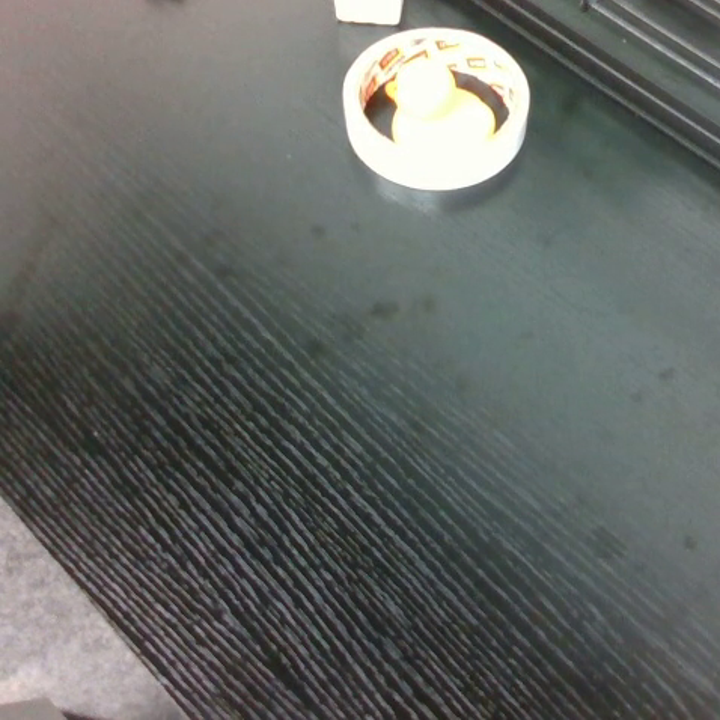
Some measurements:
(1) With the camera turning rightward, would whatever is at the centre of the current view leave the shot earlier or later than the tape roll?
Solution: earlier
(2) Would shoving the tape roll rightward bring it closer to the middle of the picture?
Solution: no
